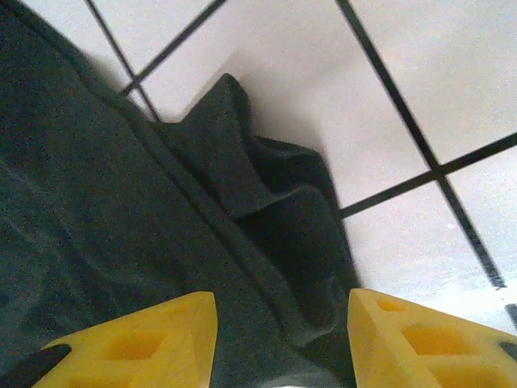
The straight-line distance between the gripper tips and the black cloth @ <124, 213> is 119 millimeters.
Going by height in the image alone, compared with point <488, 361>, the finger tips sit higher.
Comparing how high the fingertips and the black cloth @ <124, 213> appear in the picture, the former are lower.
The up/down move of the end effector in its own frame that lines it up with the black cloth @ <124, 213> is 24 millimeters down.
